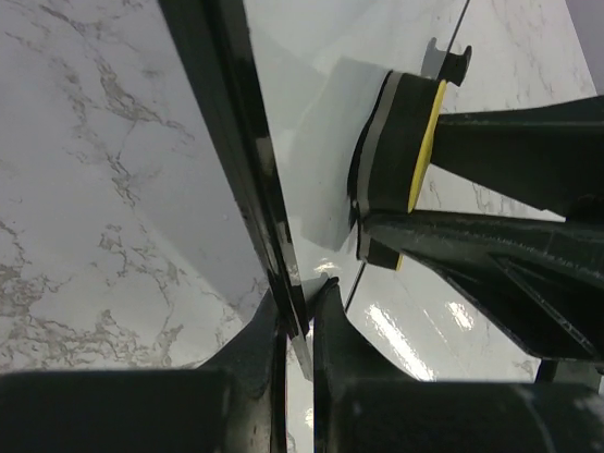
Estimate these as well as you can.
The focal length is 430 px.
Check if the spot at pixel (197, 25) is closer to camera than the spot at pixel (385, 276).
Yep
From where the camera stands, is the spot at pixel (592, 256) or the spot at pixel (386, 347) closer?
spot at pixel (592, 256)
If I'm looking through this camera, how far away is the spot at pixel (97, 306) (inches)? Just the number.
7.1
Looking at this photo, what's the depth of the spot at pixel (564, 37) (inches)? Just the number.
22.0
Depth reading at the spot at pixel (275, 340) (inches)? Just the number.
3.7
Now find how far the spot at pixel (564, 37) is from the spot at pixel (97, 306). In inches, please. Just the number.
25.2
The spot at pixel (275, 340) to the spot at pixel (385, 276), how far (inches)? Just the number.
8.5
